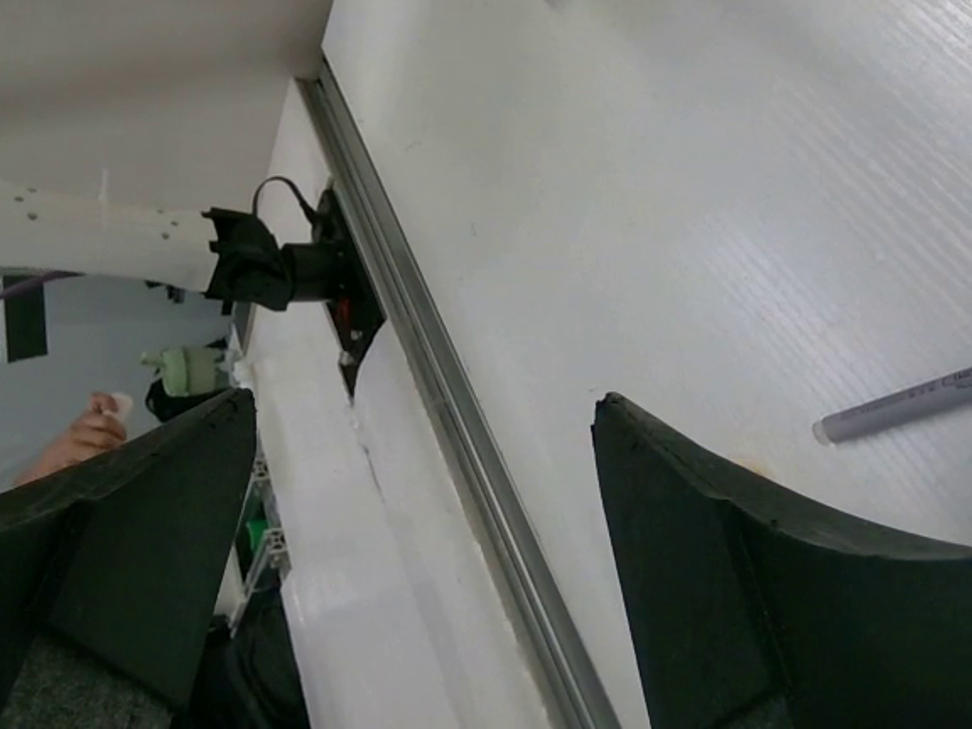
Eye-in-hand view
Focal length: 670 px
### Find the distance between the grey pen at (x=945, y=392) and the camera. No need to be exact.
23 centimetres.

### Which way is the grey pen at (x=945, y=392) from the fingertips, left or right, and how far? No need to be exact.
18 centimetres to the right.

